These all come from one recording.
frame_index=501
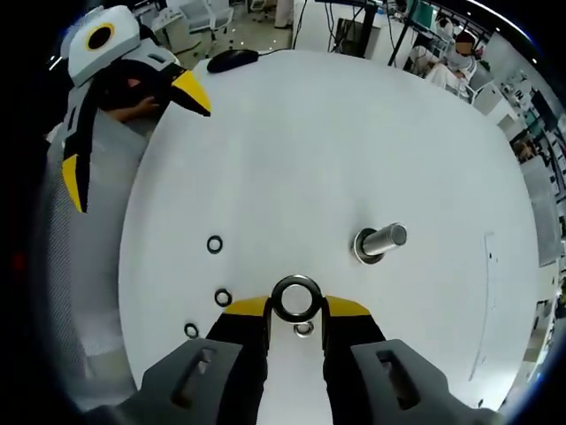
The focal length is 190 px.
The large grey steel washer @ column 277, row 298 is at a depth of 12.1 cm.
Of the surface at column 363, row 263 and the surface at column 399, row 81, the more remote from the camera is the surface at column 399, row 81.
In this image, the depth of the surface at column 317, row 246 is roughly 18.1 cm.
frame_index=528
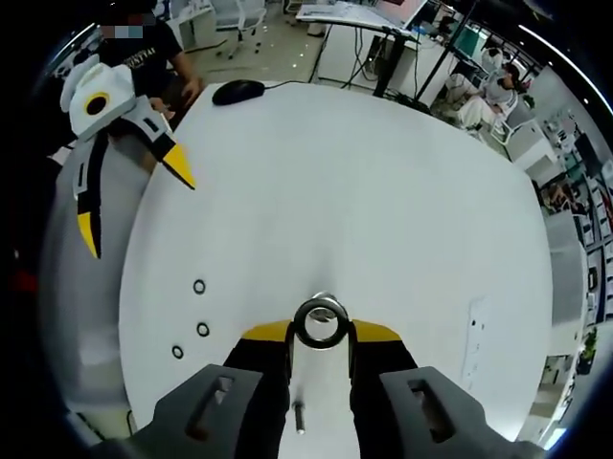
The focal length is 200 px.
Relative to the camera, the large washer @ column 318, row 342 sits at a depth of 11.9 cm.
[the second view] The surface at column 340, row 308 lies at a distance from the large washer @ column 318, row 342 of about 2.8 cm.
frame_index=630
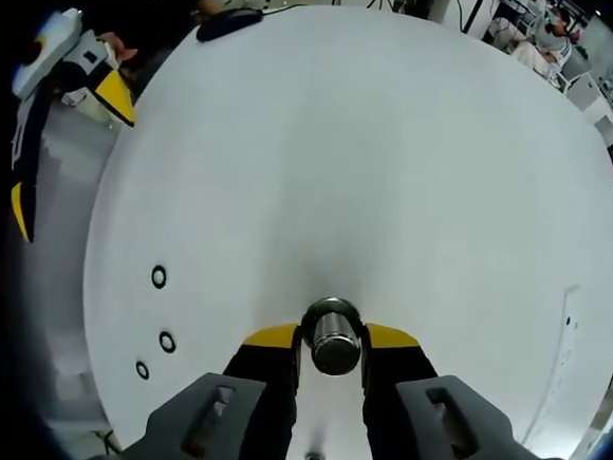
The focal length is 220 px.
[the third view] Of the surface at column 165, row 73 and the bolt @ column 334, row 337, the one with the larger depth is the surface at column 165, row 73.
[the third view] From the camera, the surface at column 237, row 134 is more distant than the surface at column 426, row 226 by 3.1 cm.
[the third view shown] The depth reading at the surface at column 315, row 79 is 18.3 cm.
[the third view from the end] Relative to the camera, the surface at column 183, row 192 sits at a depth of 19.7 cm.
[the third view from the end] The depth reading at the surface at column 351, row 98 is 25.1 cm.
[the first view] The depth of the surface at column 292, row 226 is 18.7 cm.
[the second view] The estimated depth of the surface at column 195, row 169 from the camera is 26.9 cm.
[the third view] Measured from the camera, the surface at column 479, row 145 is 15.4 cm away.
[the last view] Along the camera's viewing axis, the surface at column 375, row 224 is 14.7 cm out.
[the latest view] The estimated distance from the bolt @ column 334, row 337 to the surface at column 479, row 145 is 20.7 cm.
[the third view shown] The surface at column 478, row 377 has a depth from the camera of 11.0 cm.
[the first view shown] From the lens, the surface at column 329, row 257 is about 17.8 cm away.
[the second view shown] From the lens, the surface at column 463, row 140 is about 37.9 cm away.
